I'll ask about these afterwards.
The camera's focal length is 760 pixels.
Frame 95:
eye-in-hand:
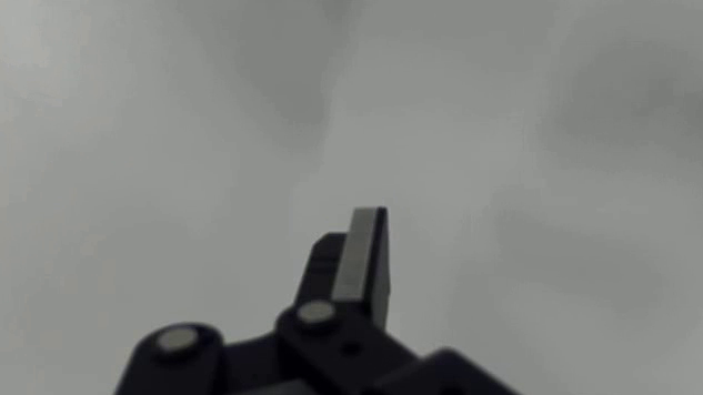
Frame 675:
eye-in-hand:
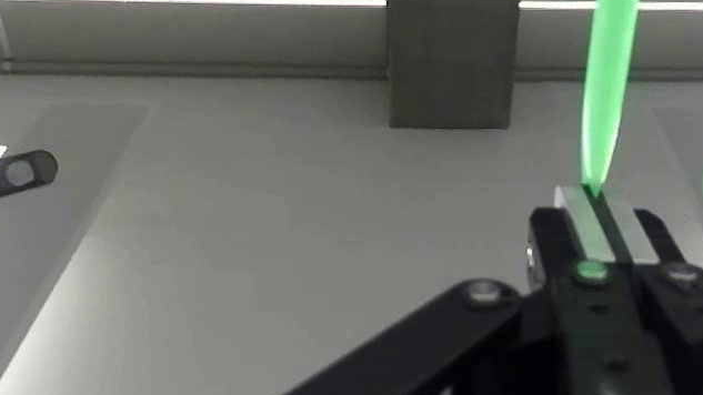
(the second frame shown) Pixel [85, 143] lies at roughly 312 cm from the camera.
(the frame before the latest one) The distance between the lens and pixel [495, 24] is 15 cm.
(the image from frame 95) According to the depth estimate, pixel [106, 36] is 19 cm from the camera.
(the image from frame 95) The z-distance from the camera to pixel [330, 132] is 18 cm.
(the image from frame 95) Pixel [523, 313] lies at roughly 20 cm from the camera.
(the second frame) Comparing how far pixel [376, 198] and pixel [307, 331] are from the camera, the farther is pixel [376, 198].
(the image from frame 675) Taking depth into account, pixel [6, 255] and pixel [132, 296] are 43 cm apart.
